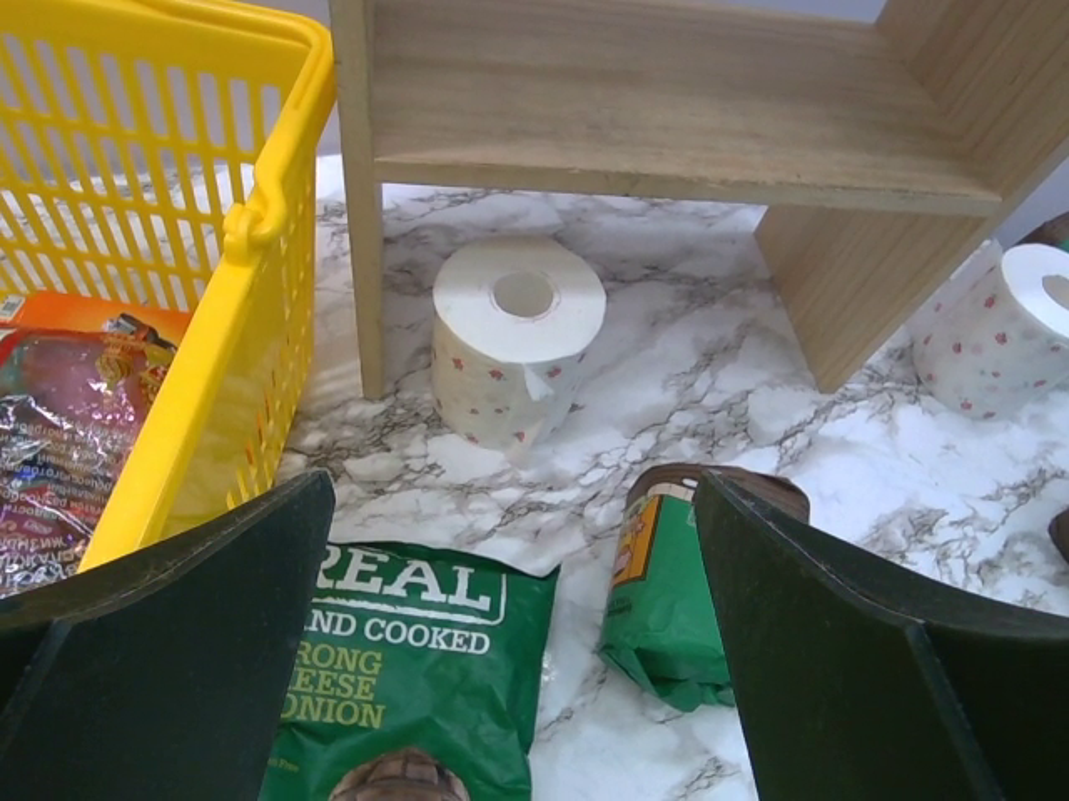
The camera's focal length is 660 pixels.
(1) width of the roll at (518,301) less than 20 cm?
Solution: Yes
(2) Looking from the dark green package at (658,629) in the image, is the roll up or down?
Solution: Up
